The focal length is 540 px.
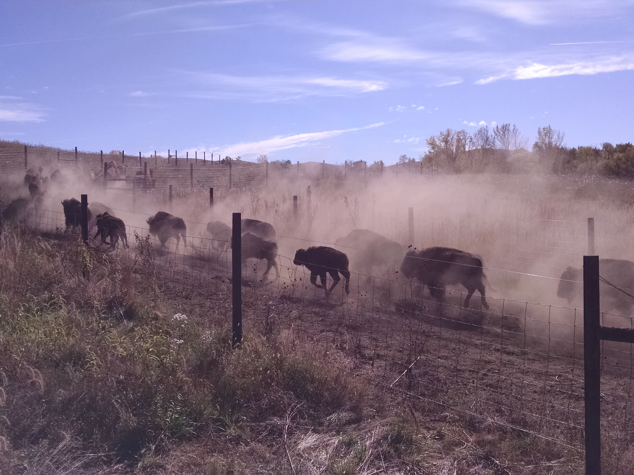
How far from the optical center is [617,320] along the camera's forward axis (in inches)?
405

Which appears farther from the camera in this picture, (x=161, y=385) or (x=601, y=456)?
(x=161, y=385)

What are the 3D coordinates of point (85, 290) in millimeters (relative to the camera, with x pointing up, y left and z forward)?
(-836, 3659, 8324)

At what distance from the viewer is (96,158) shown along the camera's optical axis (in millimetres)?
55064

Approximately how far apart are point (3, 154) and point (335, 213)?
31.6 metres

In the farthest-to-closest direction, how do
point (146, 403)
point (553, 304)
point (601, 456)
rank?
point (553, 304), point (146, 403), point (601, 456)

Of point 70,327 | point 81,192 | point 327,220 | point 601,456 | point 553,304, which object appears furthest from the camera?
point 81,192

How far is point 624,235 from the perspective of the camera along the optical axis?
16830 mm

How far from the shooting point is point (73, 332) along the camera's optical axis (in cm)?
651

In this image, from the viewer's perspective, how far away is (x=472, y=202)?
26.5 metres

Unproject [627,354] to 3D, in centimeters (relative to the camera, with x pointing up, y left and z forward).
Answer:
(-176, -467, 825)

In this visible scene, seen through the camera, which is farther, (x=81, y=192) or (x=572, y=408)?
(x=81, y=192)

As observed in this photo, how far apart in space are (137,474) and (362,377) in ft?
8.93

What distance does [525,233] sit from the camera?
17.4 m

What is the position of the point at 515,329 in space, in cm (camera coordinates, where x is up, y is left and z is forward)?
(-170, -364, 999)

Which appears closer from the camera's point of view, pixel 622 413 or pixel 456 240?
pixel 622 413

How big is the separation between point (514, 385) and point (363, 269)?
7924 mm

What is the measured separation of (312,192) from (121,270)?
20.9m

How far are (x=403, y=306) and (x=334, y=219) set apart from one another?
9.88 meters

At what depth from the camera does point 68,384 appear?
542cm

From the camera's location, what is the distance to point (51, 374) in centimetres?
553

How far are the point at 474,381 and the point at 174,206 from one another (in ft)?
67.0

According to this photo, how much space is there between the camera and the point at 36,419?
15.8 ft
